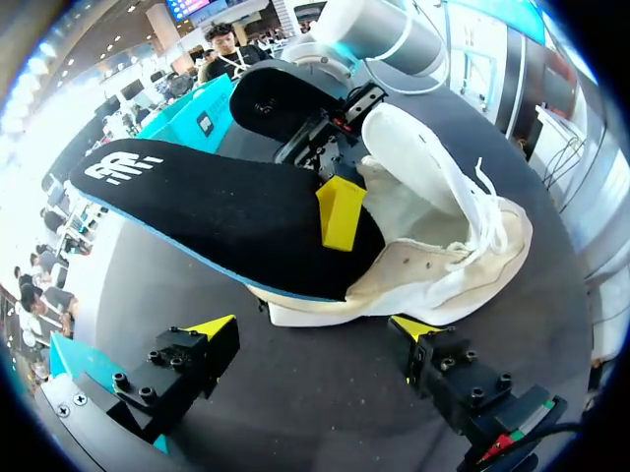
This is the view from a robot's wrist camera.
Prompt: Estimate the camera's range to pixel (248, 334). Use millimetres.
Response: 194 mm

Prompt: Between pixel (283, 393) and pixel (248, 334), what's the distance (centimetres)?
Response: 7.2 cm

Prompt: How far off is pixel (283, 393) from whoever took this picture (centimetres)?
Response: 15.7 cm

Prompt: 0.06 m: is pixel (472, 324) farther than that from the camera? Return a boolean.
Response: true

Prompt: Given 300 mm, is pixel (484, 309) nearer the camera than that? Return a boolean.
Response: true

